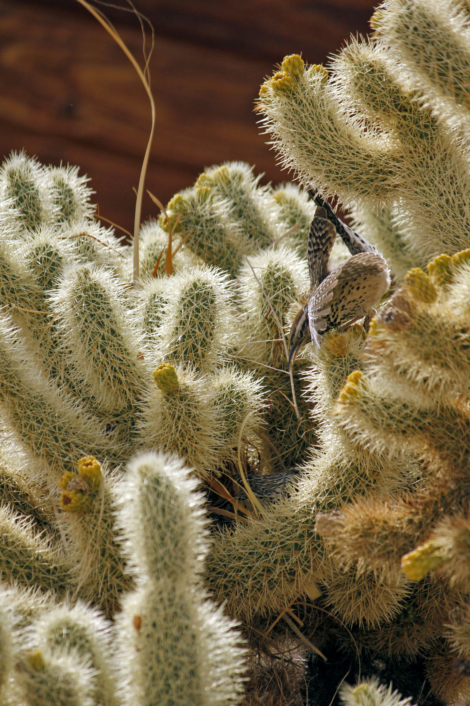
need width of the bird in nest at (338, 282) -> 2.4 in
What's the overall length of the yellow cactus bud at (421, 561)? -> 1.0 in
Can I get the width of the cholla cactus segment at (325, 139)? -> 2.6 in
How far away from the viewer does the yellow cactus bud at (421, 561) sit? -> 17.2 in
